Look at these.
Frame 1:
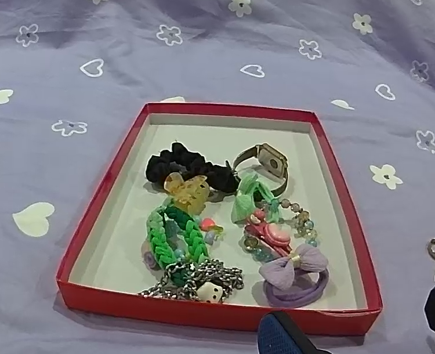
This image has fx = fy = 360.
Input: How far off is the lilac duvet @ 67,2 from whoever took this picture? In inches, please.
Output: Depth: 20.0 inches.
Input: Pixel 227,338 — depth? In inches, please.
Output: Roughly 7.8 inches from the viewpoint.
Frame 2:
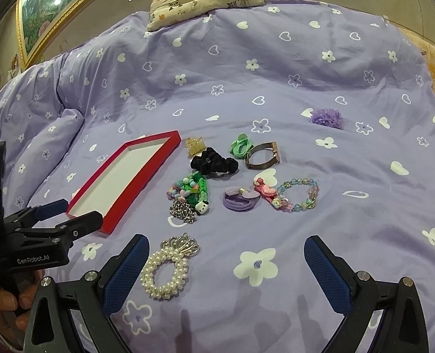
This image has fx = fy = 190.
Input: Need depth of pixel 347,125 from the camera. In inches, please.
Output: Approximately 12.9 inches.
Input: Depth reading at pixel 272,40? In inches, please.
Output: Approximately 17.6 inches.
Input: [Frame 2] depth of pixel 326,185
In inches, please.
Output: 9.3 inches.
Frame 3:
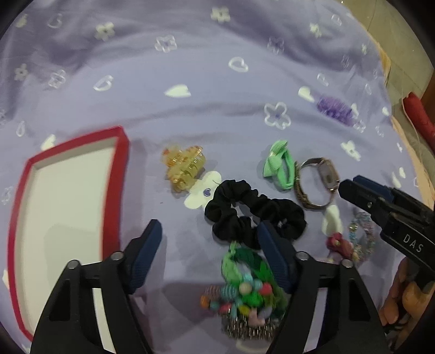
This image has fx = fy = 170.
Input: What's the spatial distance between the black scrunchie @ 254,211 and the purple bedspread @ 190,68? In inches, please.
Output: roughly 9.6 inches
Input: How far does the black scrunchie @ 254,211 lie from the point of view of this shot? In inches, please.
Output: 5.4 inches from the camera.
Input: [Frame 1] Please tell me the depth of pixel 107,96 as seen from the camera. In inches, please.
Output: Roughly 18.0 inches from the viewpoint.
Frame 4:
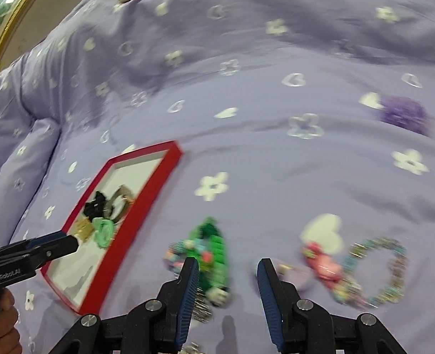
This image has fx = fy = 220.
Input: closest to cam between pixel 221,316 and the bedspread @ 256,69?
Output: Going with pixel 221,316.
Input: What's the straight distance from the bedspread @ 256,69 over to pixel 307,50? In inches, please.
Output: Best guess: 4.6 inches.
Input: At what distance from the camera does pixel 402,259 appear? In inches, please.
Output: Roughly 4.9 inches from the viewpoint.
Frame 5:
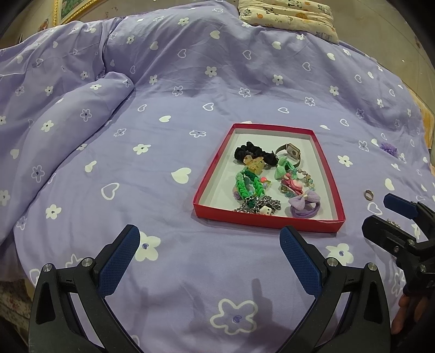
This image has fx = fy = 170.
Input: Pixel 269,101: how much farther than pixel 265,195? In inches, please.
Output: I'd say 10.1 inches.
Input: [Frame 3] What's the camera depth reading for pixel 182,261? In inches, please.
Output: 5.0 inches from the camera.
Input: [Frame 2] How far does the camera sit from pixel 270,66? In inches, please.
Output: I'd estimate 19.3 inches.
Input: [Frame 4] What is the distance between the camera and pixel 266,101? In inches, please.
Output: Around 13.7 inches.
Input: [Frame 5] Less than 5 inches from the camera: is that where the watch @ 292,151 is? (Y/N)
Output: N
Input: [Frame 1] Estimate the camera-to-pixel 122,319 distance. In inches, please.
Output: Approximately 8.2 inches.
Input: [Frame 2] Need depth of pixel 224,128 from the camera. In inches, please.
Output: Its depth is about 16.7 inches.
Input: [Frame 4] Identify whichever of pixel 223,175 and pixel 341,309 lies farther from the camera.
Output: Pixel 223,175 sits farther back.
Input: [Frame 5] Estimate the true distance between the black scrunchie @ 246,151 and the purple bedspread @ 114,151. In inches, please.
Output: approx 12.4 inches
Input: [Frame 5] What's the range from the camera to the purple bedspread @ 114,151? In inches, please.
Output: Around 14.6 inches.
